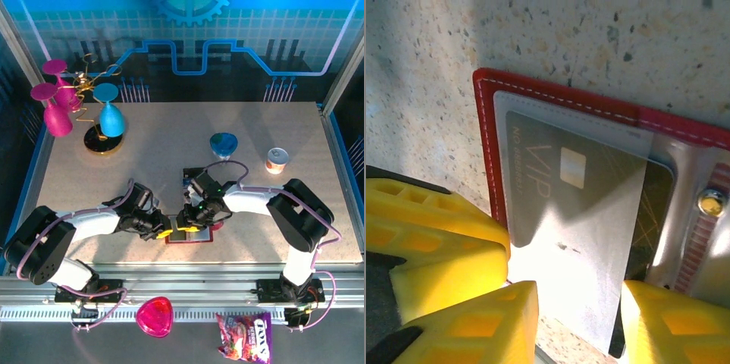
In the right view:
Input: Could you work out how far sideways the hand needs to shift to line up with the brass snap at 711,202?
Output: 2.9 cm right.
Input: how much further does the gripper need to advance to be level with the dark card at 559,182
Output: 1.6 cm.
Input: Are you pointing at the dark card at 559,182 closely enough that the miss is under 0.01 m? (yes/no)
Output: No.
